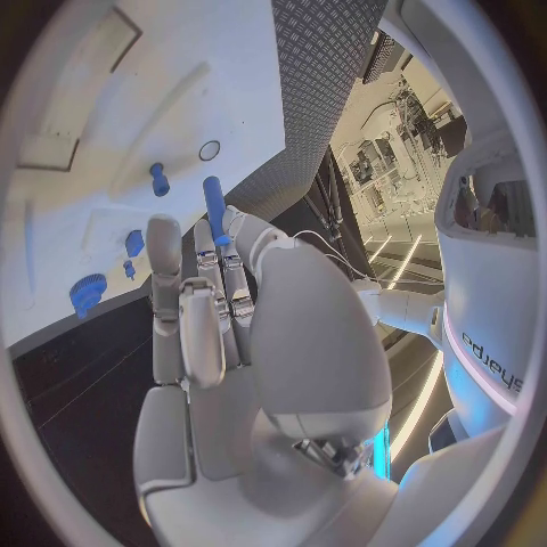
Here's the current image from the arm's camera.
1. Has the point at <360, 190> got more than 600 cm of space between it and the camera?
No.
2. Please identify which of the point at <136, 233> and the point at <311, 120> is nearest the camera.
The point at <136, 233>.
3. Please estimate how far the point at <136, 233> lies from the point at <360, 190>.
~334.1 cm.
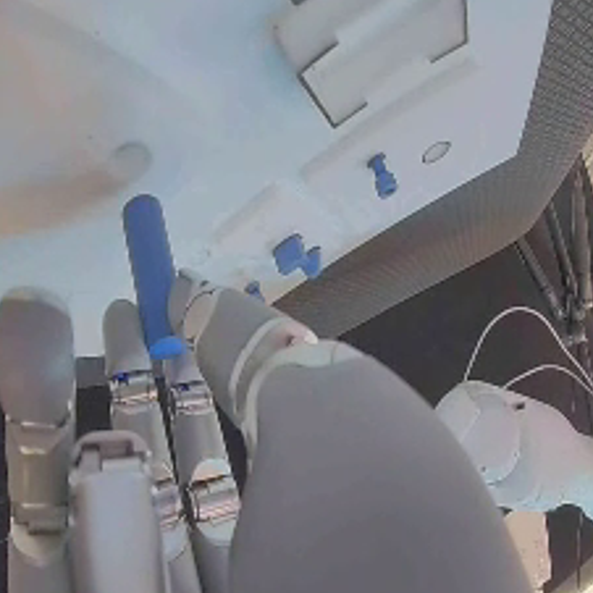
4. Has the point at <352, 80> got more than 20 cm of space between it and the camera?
No.
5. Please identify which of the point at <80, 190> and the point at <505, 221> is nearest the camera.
The point at <80, 190>.
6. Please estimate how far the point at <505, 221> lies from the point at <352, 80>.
~44.9 cm.
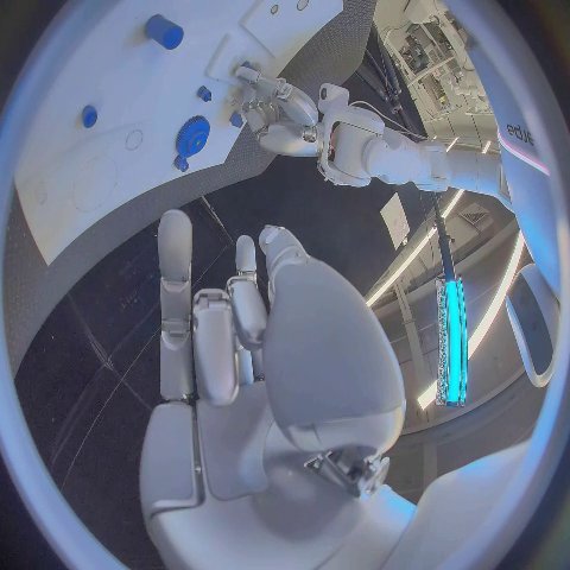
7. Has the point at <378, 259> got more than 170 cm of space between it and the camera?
No.
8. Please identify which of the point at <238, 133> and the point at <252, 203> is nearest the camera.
The point at <238, 133>.
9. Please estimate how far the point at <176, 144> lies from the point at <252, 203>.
~85.3 cm.
